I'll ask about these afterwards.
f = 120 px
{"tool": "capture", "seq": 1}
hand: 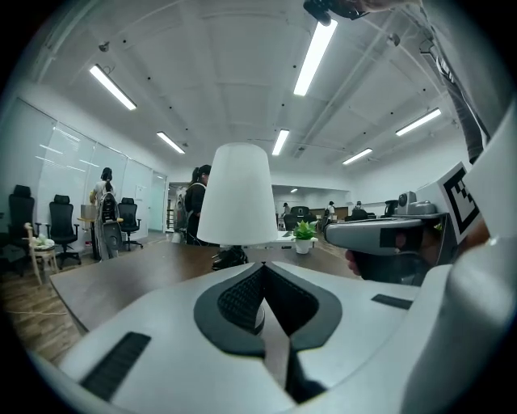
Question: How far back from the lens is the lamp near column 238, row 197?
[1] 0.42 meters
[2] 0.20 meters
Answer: [2]

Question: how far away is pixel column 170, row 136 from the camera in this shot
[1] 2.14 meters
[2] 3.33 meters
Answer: [2]

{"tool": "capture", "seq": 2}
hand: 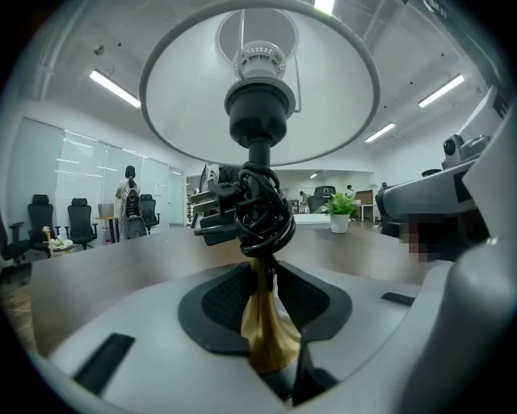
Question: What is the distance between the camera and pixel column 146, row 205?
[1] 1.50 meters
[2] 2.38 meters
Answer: [2]

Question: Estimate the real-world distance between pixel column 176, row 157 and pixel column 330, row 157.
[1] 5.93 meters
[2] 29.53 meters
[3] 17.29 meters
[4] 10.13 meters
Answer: [1]

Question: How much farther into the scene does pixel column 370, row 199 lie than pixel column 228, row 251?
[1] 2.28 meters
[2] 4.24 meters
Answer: [2]

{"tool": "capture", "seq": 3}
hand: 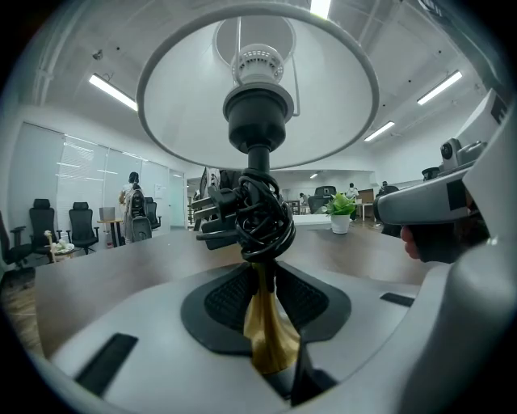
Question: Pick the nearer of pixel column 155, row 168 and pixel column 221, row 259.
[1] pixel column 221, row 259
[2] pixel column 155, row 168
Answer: [1]

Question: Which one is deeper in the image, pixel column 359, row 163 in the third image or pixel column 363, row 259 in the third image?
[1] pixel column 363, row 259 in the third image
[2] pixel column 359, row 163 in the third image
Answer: [2]

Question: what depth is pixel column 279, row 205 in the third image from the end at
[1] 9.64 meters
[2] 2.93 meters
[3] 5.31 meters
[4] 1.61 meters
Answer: [3]

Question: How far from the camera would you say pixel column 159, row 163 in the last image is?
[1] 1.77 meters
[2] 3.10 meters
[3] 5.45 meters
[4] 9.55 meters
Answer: [2]

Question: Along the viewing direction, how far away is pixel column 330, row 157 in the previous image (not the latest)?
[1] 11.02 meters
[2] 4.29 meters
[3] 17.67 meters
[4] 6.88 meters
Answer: [2]

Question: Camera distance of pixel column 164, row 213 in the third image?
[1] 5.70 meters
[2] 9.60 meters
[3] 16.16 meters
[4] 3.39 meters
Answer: [4]

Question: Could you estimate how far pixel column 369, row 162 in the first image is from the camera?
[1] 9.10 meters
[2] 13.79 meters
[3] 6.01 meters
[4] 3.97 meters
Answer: [4]

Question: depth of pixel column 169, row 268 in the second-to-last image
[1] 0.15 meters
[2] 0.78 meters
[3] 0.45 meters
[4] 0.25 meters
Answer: [4]

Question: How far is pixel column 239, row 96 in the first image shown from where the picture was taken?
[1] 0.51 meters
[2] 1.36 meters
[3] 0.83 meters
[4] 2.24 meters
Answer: [4]

